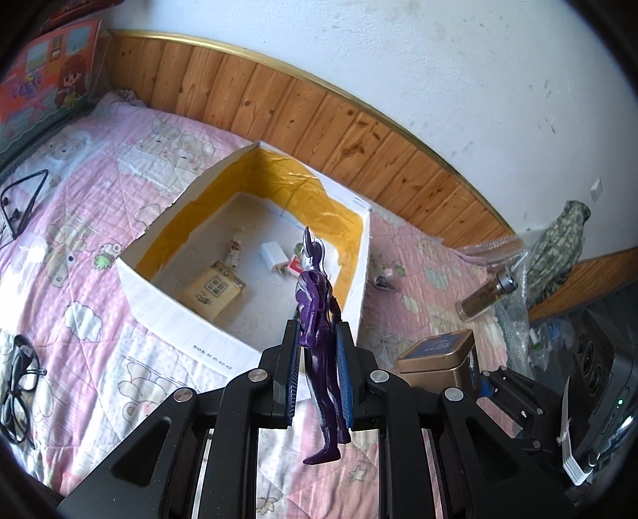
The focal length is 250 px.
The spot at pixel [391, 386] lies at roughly 7.2 centimetres from the camera.
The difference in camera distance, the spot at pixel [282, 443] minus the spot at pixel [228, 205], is -17.7 centimetres.
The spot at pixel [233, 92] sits 46.8 centimetres from the camera.
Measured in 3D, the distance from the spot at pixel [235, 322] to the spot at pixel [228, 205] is 21.5 centimetres.
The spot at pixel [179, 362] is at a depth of 23.5 centimetres.
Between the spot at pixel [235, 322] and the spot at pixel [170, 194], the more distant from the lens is the spot at pixel [170, 194].
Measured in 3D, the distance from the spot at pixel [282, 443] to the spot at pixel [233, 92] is 69.1 centimetres.
